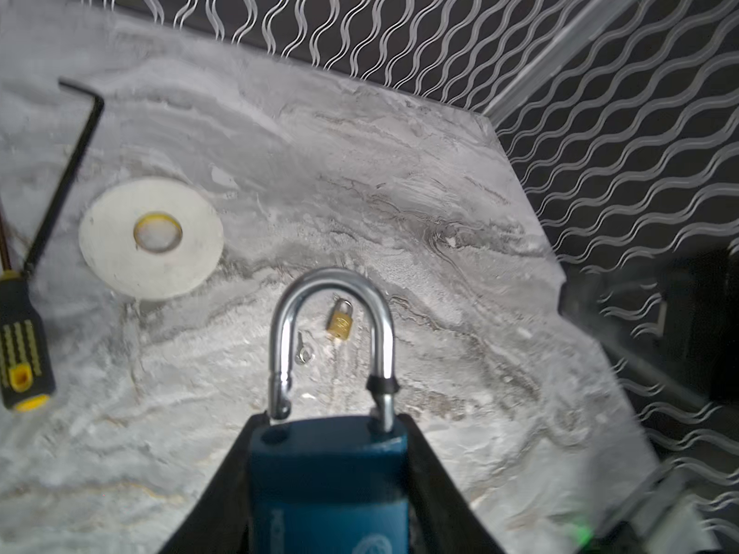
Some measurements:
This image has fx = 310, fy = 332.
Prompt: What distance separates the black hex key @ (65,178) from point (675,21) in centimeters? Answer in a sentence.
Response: They're about 88.8cm apart.

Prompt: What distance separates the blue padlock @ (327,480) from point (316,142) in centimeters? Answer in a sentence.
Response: They're about 44.1cm apart.

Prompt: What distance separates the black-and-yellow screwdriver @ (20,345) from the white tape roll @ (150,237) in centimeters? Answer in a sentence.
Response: They're about 12.1cm apart.

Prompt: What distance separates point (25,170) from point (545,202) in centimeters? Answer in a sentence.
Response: They're about 86.0cm apart.

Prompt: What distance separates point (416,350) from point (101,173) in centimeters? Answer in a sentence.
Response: They're about 39.1cm apart.

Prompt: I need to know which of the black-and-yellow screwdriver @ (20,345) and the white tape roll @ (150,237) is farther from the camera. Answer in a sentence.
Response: The white tape roll lies farther out.

